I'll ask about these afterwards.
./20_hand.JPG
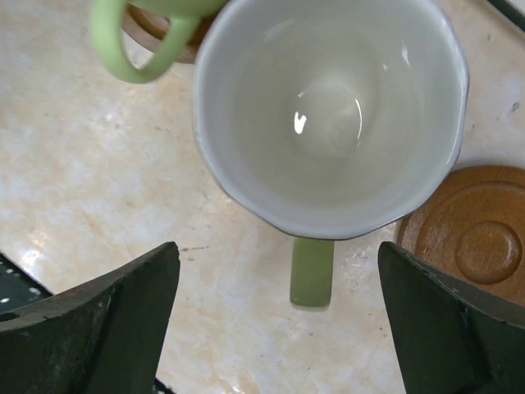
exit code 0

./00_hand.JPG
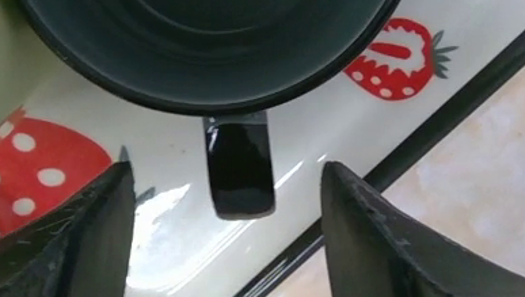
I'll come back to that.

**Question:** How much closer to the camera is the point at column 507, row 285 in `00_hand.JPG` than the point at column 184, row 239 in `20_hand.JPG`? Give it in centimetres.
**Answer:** 17.0 cm

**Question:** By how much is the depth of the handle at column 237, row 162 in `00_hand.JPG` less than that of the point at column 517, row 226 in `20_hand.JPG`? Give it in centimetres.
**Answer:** 6.3 cm

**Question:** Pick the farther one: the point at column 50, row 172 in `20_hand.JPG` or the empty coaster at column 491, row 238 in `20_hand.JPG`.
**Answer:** the point at column 50, row 172 in `20_hand.JPG`

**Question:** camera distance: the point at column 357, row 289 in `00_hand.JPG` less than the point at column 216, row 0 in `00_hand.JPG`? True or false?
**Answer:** true

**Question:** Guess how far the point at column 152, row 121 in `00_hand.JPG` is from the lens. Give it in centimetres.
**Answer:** 21.8 cm

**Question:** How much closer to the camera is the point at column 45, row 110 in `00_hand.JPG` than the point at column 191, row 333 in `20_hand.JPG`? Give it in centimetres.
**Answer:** 4.8 cm

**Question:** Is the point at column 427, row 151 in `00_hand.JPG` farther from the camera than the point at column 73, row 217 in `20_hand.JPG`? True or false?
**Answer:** false

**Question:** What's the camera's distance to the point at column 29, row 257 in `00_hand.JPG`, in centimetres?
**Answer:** 8.7 cm

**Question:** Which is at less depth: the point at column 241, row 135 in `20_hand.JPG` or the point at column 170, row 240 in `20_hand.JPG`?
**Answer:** the point at column 241, row 135 in `20_hand.JPG`

